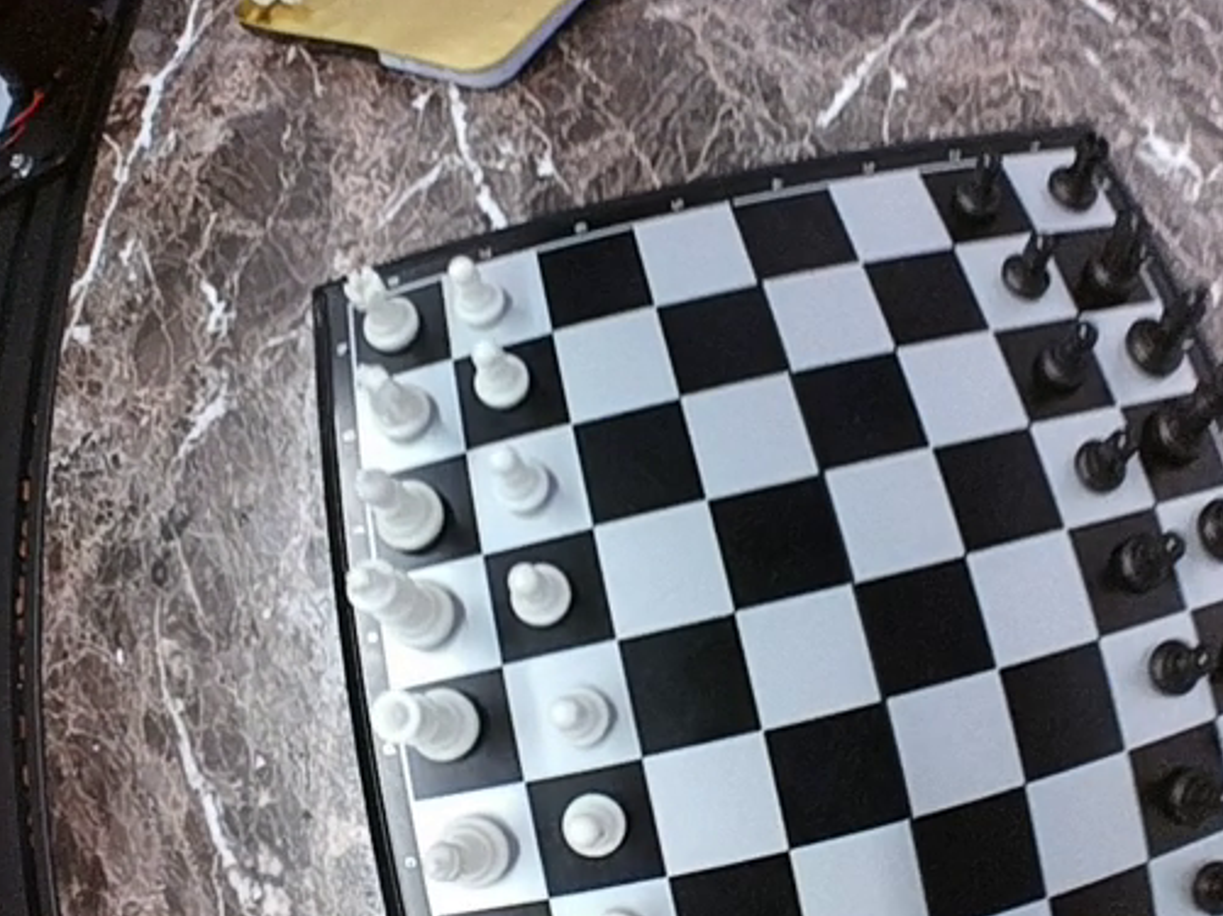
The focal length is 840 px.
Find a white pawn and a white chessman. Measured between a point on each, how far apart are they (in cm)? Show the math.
White pawn: pixel (538, 589), depth ≈ 21.7 cm
White chessman: pixel (413, 609), depth ≈ 20.7 cm
Gap in the image plane ≈ 3.1 cm
Depth gap = 21.7 − 20.7 = 1.0 cm
Straight-line distance = √(gap in the image plane² + depth gap²) = √(3.1² + 1.0²) = 3.3 cm
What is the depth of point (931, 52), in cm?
27.2
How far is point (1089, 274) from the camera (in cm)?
22.3
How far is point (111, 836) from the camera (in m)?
0.243
